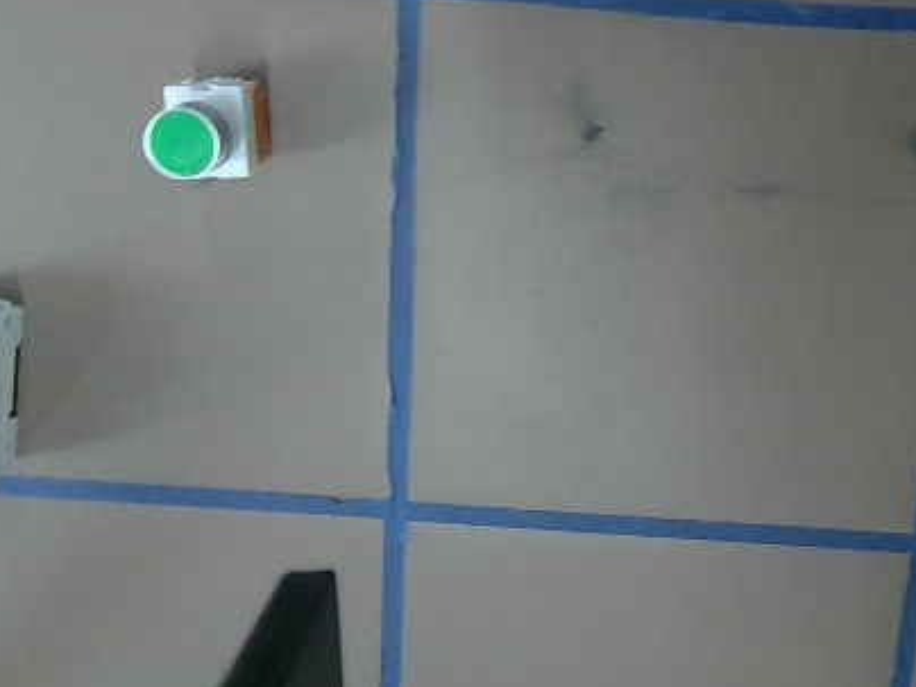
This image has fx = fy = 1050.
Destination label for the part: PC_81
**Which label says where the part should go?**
The label is PC_81

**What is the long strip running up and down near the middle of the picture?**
It is a strip of blue tape.

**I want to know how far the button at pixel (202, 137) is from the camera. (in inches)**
Its depth is about 15.2 inches.

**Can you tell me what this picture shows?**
A brownish-grey surface is divided into sections by blue tape, with a green push button at the upper left, part of a pale object at the left edge and a dark shape poking in at the bottom.

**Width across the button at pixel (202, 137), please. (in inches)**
Something like 1.1 inches.

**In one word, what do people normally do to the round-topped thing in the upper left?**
Press

